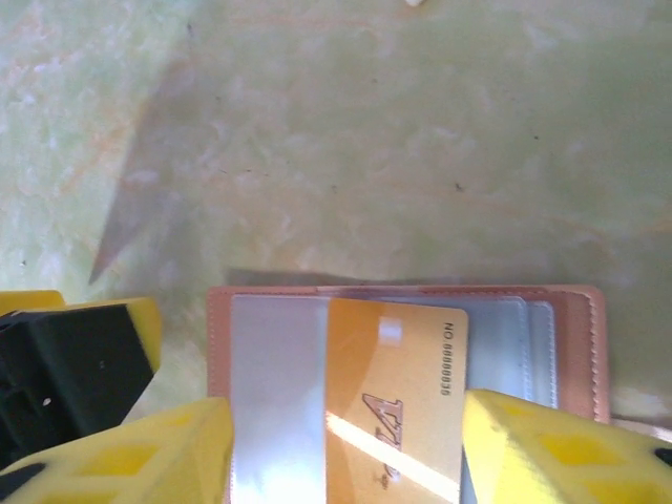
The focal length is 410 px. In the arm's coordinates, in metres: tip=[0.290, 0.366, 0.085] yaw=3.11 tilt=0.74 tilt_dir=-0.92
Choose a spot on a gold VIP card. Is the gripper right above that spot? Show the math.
Gold VIP card: at (395, 356)
Spot straight below the gripper: (426, 373)
Gap right in the picture ≈ -0.011 m
Gap up in the picture ≈ 0.006 m
Picture right, in the arm's axes = (cos(yaw), sin(yaw)) = (cos(3.11), sin(3.11)) = (-1.000, 0.032)
Picture up, in the arm's axes = (-sin(yaw), cos(yaw)) = (-0.032, -1.000)
Move = gap right × picture right + gap up × picture up = -0.011 × (-1.000, 0.032) + 0.006 × (-0.032, -1.000) = (0.011, -0.006) m
Goal = tip + move = (0.290, 0.366) + (0.011, -0.006) = (0.301, 0.360) m
Length of the move = √(0.011² + (-0.006)²) = 0.013 m
Lined up (within 0.02 m)? 0.013 < 0.02, so yes
